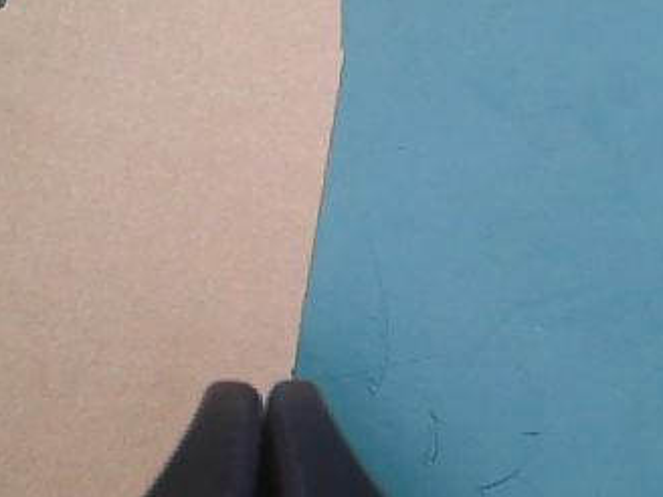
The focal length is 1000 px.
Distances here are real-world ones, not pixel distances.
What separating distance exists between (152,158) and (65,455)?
81 mm

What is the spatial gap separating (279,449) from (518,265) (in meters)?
0.183

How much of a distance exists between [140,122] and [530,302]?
11.6 cm

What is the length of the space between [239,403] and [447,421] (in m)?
0.164

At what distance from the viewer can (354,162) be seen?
0.905 feet

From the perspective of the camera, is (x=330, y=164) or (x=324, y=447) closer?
(x=324, y=447)

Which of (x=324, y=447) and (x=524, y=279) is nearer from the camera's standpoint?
(x=324, y=447)

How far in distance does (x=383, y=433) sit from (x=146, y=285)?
0.239 feet

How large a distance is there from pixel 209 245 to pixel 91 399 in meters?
0.050

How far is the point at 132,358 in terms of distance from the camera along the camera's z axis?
25.8 cm

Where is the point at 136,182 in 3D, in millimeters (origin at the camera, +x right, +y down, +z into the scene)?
(-53, -18, 265)

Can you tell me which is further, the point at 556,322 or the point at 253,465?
the point at 556,322

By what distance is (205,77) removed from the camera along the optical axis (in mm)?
271

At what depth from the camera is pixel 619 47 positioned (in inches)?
11.21

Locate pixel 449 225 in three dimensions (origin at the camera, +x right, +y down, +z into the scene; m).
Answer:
(0.032, -0.006, 0.275)

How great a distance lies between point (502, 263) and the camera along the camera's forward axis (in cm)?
27.4

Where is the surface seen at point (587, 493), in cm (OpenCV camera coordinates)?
(6.5, 6.2, 26.7)

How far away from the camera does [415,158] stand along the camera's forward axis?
0.277 meters

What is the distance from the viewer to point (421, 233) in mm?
274

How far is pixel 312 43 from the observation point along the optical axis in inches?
10.85

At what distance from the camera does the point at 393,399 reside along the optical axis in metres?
0.268
